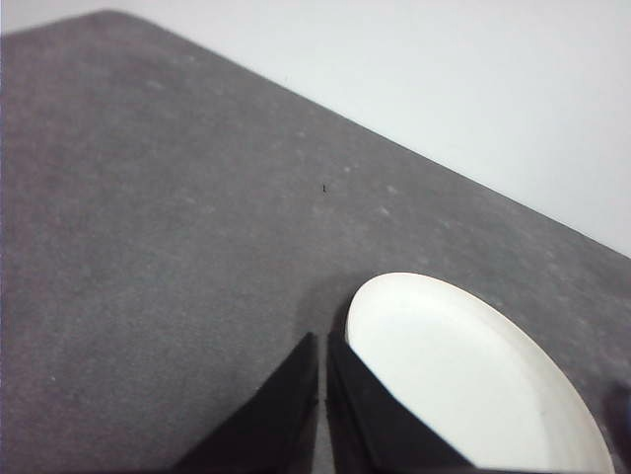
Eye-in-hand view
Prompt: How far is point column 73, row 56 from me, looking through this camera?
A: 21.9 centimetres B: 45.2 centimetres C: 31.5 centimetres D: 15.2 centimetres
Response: B: 45.2 centimetres

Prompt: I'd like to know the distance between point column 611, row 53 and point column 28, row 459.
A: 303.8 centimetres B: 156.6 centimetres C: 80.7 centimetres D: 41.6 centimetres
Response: C: 80.7 centimetres

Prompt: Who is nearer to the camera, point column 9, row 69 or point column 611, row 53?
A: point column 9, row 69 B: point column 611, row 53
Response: A: point column 9, row 69

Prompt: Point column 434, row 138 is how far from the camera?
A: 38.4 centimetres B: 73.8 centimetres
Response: B: 73.8 centimetres

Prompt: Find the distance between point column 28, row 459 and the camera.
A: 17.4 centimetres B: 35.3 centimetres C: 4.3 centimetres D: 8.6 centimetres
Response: A: 17.4 centimetres

